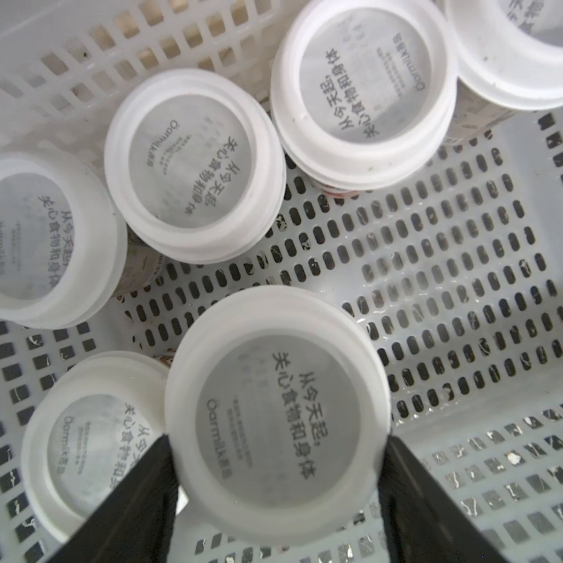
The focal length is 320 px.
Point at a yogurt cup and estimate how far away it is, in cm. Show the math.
Pixel: (278, 393)
Edge pixels: (165, 415), (390, 415)
Size in pixels = 390 − 165 = 225 px
Real size ≈ 6.5 cm
Distance = focal length × real size / size in pixels = 320 × 6.5 / 225 = 9.2 cm
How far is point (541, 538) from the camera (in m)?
0.127
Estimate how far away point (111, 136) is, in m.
0.119
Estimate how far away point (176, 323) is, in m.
0.204
